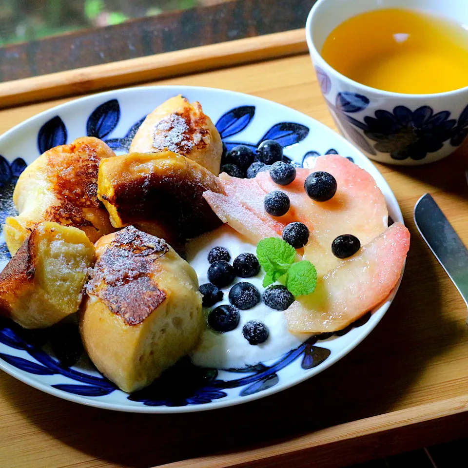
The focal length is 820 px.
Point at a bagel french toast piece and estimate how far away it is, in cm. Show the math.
Pixel: (139, 309)
Edges: (133, 391), (144, 233)
Size in pixels = √((144 − 133)² + (391 − 233)²) = 158 px
True size ≈ 6.8 cm
Distance from the camera = focal length × true size ÷ size in pixels = 820 × 6.8 ÷ 158 = 35.3 cm
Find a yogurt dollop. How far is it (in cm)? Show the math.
Pixel: (234, 339)
Edges: (211, 232), (254, 363)
Size in pixels = √((254 − 211)² + (363 − 232)²) = 138 px
True size ≈ 6.2 cm
Distance from the camera = focal length × true size ÷ size in pixels = 820 × 6.2 ÷ 138 = 36.8 cm
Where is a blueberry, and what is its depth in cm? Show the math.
Pixel: (244, 295)
Edges: (229, 293), (259, 298)
Size in pixels = √((259 − 229)² + (298 − 293)²) = 30 px
True size ≈ 1.4 cm
Distance from the camera = focal length × true size ÷ size in pixels = 820 × 1.4 ÷ 30 = 38.3 cm
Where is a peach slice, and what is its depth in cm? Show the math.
Pixel: (337, 211)
Edges: (256, 177), (385, 227)
Size in pixels = √((385 − 256)² + (227 − 177)²) = 138 px
True size ≈ 6.8 cm
Distance from the camera = focal length × true size ÷ size in pixels = 820 × 6.8 ÷ 138 = 40.4 cm
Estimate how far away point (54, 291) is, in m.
0.351
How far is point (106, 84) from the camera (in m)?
0.509
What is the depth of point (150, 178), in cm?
38.4
